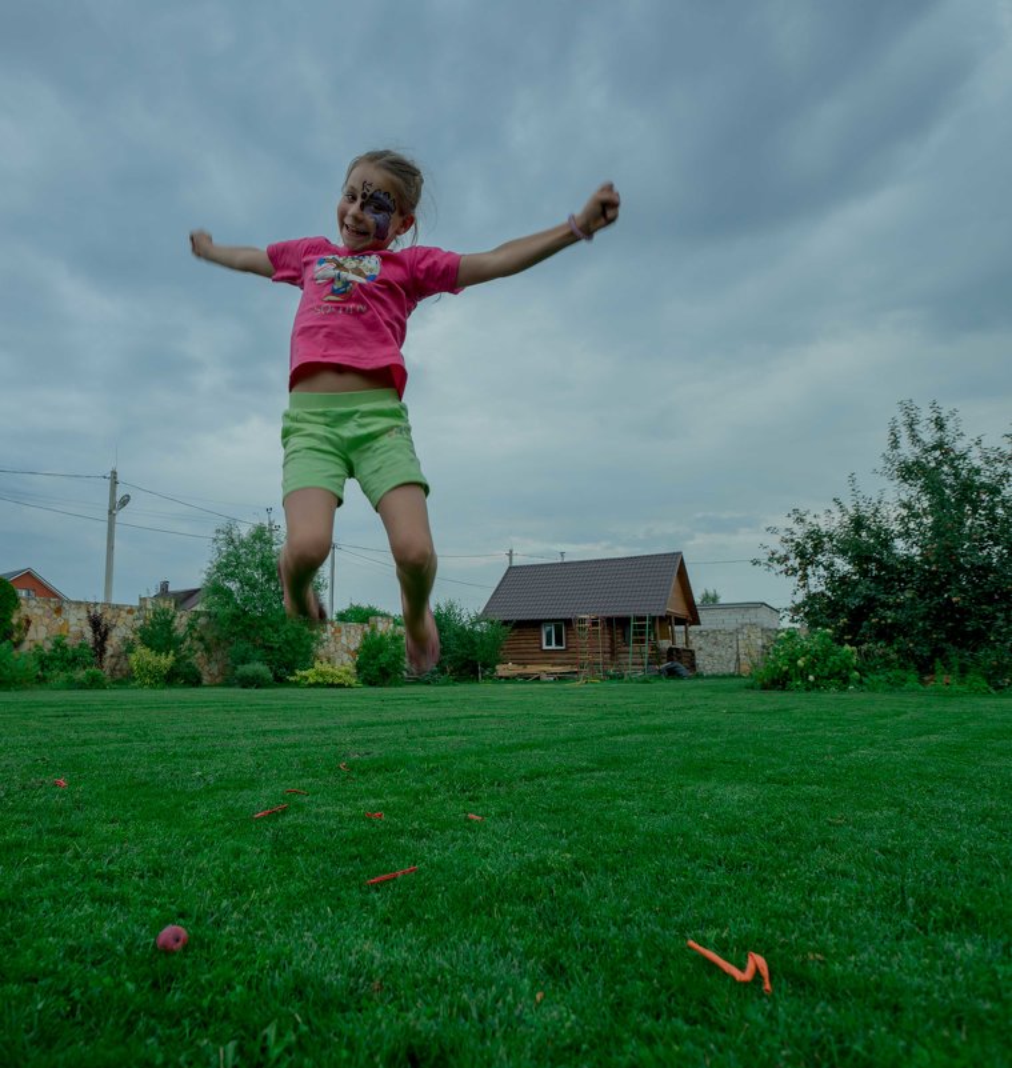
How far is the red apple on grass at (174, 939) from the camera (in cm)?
178.2
